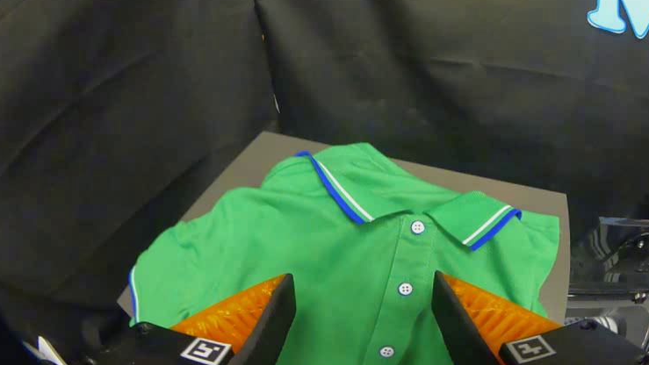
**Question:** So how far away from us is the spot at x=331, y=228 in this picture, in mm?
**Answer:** 217mm

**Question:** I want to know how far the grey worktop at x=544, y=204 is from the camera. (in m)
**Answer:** 0.228m

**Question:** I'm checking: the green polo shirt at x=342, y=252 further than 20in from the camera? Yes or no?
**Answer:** No

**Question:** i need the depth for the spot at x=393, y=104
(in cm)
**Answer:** 80.3cm

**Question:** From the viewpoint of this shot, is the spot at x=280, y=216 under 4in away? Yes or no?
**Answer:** No

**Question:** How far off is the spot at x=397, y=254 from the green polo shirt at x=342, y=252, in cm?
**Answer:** 3.9cm

